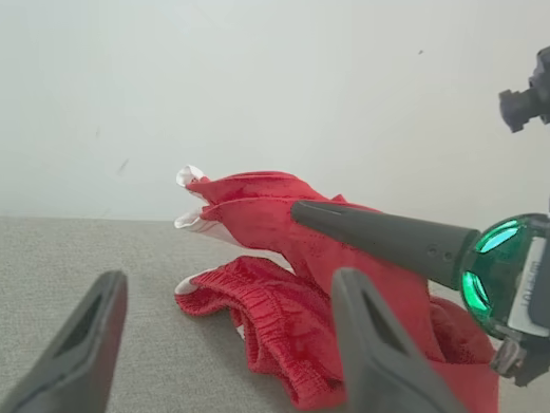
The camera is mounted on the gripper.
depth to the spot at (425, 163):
33.3 inches
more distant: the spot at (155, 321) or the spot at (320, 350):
The spot at (155, 321)
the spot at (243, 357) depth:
12.2 inches
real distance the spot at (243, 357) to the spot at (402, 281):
4.6 inches
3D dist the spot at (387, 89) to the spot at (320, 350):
22.2 inches
